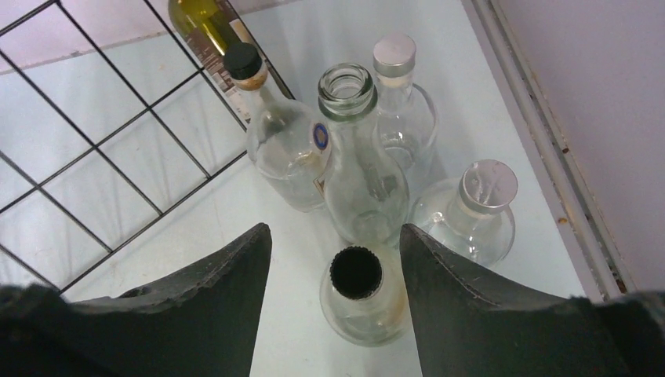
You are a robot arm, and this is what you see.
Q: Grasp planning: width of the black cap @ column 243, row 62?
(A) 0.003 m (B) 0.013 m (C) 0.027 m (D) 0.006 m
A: C
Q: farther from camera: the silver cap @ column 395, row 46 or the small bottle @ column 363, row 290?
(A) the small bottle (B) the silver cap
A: B
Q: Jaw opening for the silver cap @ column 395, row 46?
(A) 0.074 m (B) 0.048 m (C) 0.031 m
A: C
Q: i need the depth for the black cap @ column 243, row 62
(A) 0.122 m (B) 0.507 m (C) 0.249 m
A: C
